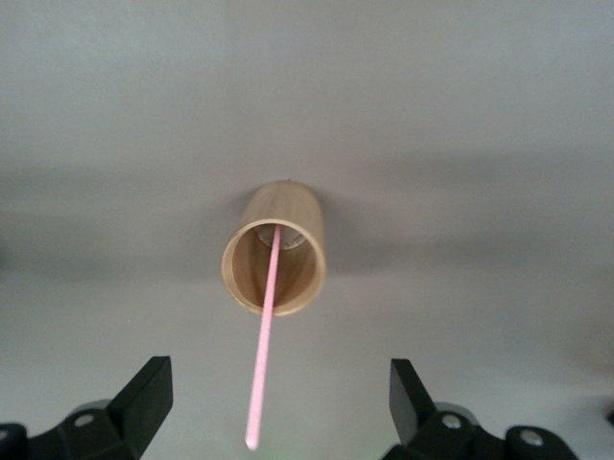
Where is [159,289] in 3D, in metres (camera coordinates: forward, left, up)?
(0.432, 0.175, -0.068)

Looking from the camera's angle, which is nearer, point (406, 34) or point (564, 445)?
point (564, 445)

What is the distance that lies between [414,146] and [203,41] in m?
0.22

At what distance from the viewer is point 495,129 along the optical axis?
1.187ft

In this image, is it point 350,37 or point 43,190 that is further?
point 43,190

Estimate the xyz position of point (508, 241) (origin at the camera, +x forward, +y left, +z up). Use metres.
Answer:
(0.405, -0.219, -0.012)

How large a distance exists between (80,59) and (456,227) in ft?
1.34

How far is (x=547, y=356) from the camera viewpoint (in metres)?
0.46

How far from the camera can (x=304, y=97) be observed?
35.3 cm

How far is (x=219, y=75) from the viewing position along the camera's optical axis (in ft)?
1.14

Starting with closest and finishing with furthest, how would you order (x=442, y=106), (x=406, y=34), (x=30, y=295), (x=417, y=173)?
(x=406, y=34)
(x=442, y=106)
(x=417, y=173)
(x=30, y=295)

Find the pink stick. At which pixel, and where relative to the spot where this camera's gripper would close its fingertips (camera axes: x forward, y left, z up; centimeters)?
(264, 345), offset (10.3, 2.2, -2.2)

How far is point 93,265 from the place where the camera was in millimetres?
422

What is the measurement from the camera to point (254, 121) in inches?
14.23

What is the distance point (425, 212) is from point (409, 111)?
0.11 meters

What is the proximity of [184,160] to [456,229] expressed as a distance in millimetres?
295

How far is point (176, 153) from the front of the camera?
14.72 inches

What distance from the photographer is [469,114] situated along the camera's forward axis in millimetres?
357
